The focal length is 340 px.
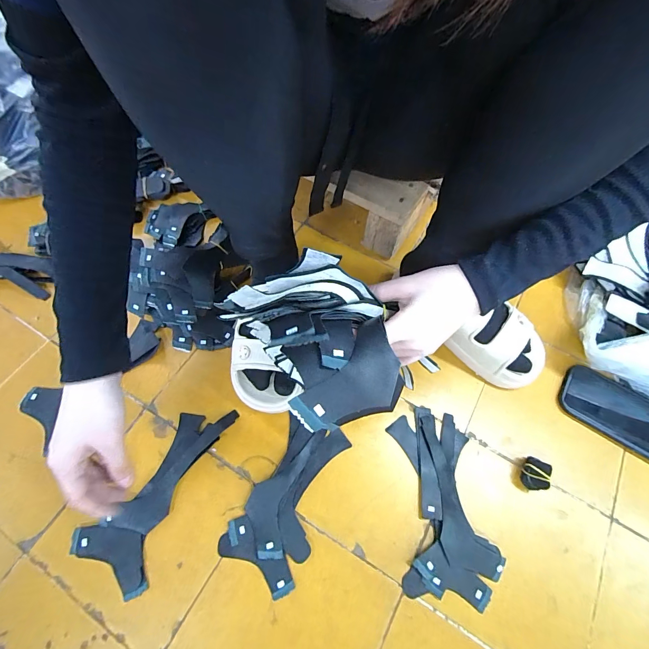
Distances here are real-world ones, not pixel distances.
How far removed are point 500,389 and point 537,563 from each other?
214 millimetres

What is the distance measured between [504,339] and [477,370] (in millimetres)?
65

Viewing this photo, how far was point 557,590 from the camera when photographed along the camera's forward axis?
39.6 centimetres

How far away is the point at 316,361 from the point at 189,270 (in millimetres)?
316

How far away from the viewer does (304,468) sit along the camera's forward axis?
17.47 inches

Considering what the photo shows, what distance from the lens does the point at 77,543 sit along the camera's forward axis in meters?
0.40

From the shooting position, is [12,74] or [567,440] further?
[12,74]

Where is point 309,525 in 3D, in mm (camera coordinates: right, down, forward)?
(-18, 248, 417)

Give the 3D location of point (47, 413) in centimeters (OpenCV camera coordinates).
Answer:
(-38.6, 12.4, 47.3)

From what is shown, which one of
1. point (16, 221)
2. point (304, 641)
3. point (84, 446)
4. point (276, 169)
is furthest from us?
point (16, 221)

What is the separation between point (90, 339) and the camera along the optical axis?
0.31 metres

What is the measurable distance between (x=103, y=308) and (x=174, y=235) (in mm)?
309

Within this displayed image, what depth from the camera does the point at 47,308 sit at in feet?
1.80

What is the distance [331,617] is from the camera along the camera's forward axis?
1.251 feet

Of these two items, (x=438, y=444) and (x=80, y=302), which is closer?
(x=80, y=302)

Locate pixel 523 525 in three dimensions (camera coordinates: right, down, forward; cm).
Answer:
(25.0, 25.2, 42.5)

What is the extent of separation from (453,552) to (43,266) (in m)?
0.75

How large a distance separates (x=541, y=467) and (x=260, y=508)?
1.189 ft

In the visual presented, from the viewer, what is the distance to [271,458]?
0.45m

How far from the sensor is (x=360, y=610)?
385mm

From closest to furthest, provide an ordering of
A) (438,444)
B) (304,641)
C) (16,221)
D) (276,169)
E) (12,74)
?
(276,169), (304,641), (438,444), (12,74), (16,221)

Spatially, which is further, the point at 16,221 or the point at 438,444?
the point at 16,221

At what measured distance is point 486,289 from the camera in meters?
0.28
